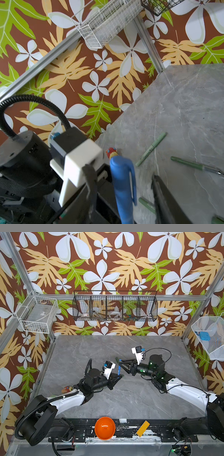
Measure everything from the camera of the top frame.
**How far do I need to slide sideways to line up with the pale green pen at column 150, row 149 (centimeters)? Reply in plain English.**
For the fingers to line up with the pale green pen at column 150, row 149, the hand should shift 9.4 centimeters to the right.

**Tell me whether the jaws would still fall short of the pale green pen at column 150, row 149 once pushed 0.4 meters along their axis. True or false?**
false

